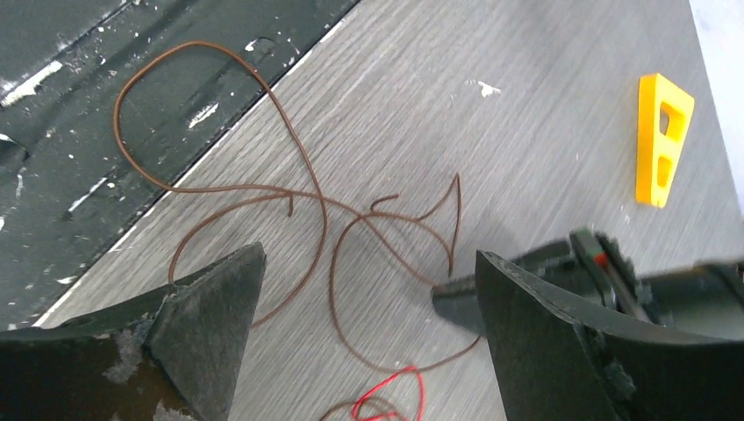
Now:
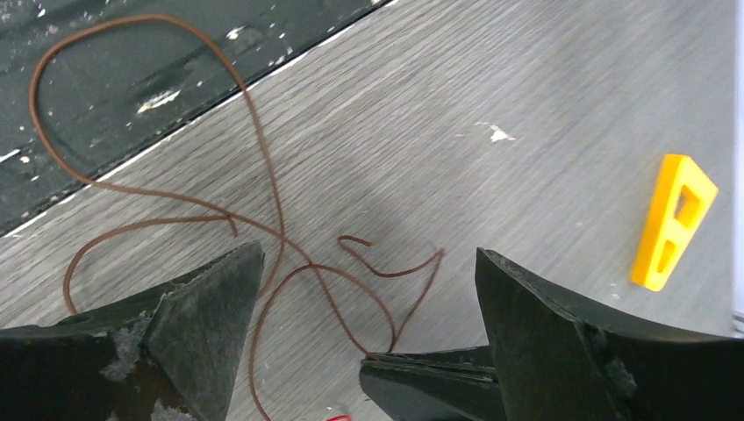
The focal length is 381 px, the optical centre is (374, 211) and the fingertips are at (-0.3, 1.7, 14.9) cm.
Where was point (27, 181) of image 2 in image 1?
[117, 202]
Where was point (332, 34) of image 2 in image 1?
[329, 30]
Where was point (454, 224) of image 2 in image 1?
[467, 176]
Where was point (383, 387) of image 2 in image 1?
[454, 307]
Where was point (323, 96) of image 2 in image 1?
[332, 84]
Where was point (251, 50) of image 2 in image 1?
[267, 57]
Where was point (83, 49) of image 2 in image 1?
[139, 85]
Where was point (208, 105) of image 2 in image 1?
[242, 111]
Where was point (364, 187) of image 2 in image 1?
[383, 157]
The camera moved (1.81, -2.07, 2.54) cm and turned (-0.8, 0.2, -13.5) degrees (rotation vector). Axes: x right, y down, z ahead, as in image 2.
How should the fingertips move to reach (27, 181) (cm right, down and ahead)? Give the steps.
Same point in image 1: (117, 202)
Lens distortion: small
Corrected for the turn = (117, 202) rotated by (0.8, -0.2, 13.5) degrees = (125, 137)
Parallax in x = 125 - 27 = 98 px
Pixels from centre = 125 - 374 = -249 px
Depth = (focal length * move right - pixels from centre * move ahead) / parallax = (381 * 1.81 - (-249) * 2.54) / 98 = (689.61 - (-632.46)) / 98 = 1322.07 / 98 = 13.5 cm
Right of the camera ~ -12.5 cm
Down from the camera ~ -1.1 cm
Offset = (right, down, depth) - fingertips = (-12.5, -1.1, 13.5) - (-0.3, 1.7, 14.9) = (-12.2, -2.8, -1.4) cm
Between the fingers? no
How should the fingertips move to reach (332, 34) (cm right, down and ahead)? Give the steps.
Same point in image 1: (329, 30)
Lens distortion: small
Corrected for the turn = (329, 30) rotated by (0.8, -0.2, 13.5) degrees = (372, 18)
Parallax in x = 372 - 332 = 40 px
Pixels from centre = 372 - 374 = -2 px
Depth = (focal length * move right - pixels from centre * move ahead) / parallax = (381 * 1.81 - (-2) * 2.54) / 40 = (689.61 - (-5.08)) / 40 = 694.69 / 40 = 17.4 cm
Right of the camera = (x - centre x) * depth / focal length = (332 - 374) * 17.4 / 381 = -1.9 cm
Down from the camera = (y - centre y) * depth / focal length = (34 - 211) * 17.4 / 381 = -8.1 cm
Offset = (right, down, depth) - fingertips = (-1.9, -8.1, 17.4) - (-0.3, 1.7, 14.9) = (-1.6, -9.8, 2.5) cm
Between the fingers? no
